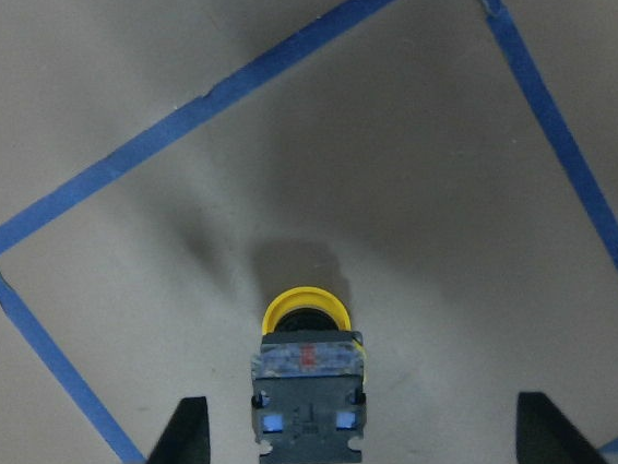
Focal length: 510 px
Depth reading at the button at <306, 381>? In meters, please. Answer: 0.157
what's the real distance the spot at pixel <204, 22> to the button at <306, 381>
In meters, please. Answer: 0.145
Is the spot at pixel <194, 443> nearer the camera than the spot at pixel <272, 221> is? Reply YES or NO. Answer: YES
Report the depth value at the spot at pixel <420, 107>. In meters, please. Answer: 0.211
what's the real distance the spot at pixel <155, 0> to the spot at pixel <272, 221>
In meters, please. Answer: 0.100
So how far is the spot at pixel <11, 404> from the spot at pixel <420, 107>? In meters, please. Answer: 0.224
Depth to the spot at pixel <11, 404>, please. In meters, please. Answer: 0.232
